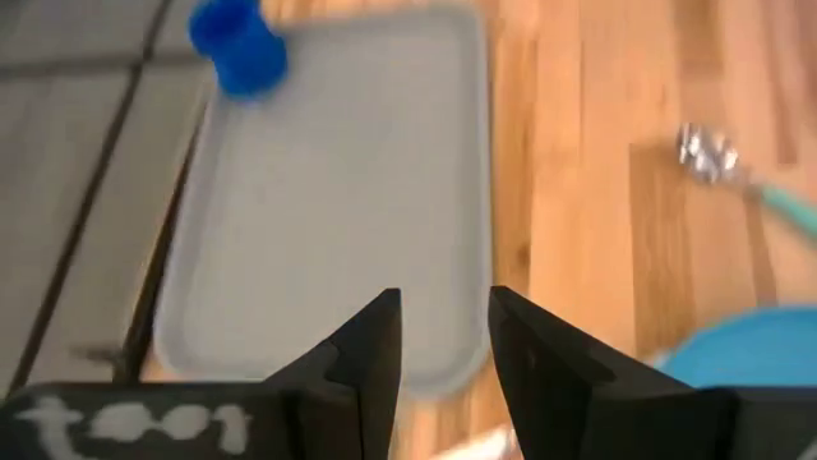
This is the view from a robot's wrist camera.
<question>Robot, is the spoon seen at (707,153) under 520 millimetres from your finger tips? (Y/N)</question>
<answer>Y</answer>
